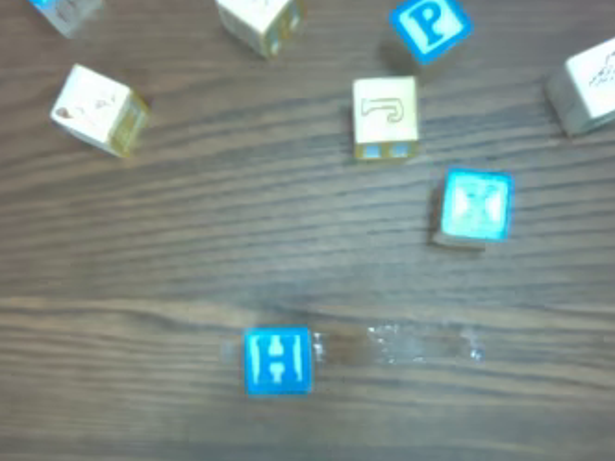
**If the blue H-marked wooden cube located at (478, 191) and the pale line-marked cube located at (99, 110) swapped places, which one would move rightward in the picture, the pale line-marked cube located at (99, 110) or the blue H-marked wooden cube located at (478, 191)?**
the pale line-marked cube

**If a cover slid in from the right edge of the image, would the pale line-marked cube located at (99, 110) be hidden after or before the yellow-edged cube located at (260, 6)?**
after

**Suppose the yellow-edged cube located at (260, 6) and the blue H-marked wooden cube located at (478, 191) swapped positions. From the camera's view, which side of the yellow-edged cube located at (260, 6) would the blue H-marked wooden cube located at (478, 191) sit on, left or right?**
left

**A horizontal line sweeps up the photo from the bottom edge. Which of the yellow-edged cube located at (260, 6) or the blue H-marked wooden cube located at (478, 191) does it touch first?**
the blue H-marked wooden cube

